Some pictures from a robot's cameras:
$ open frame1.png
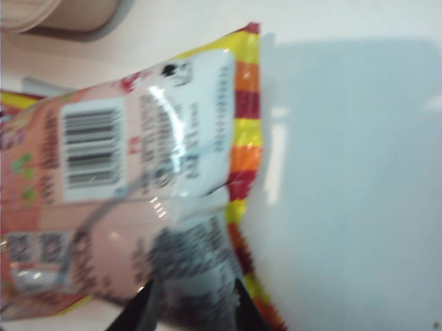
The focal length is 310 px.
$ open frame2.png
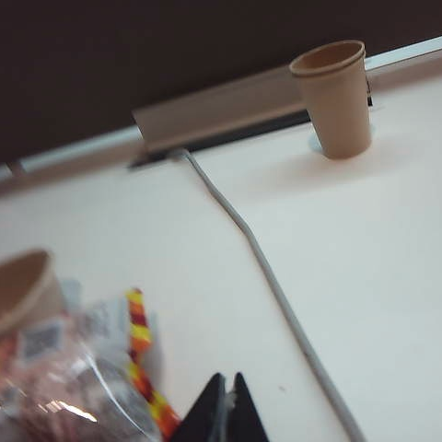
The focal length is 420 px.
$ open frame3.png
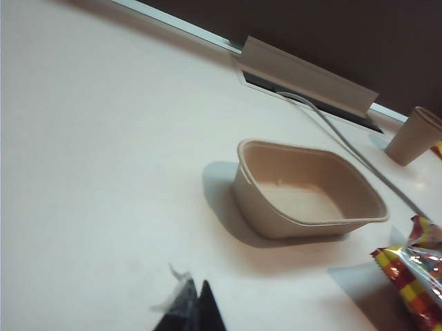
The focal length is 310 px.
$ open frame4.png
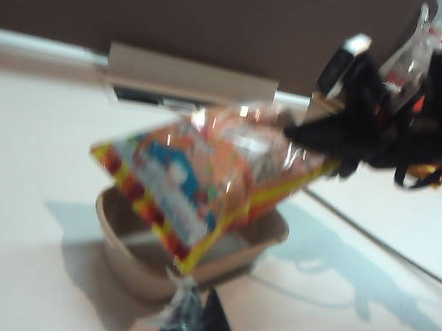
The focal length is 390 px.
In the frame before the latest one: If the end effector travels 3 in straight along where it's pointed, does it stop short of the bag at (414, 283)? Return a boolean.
True
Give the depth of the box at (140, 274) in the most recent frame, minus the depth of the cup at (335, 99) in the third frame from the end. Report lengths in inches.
-4.4 in
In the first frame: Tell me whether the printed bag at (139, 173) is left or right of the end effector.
Left
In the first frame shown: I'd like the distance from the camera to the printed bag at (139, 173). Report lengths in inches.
About 4.5 in
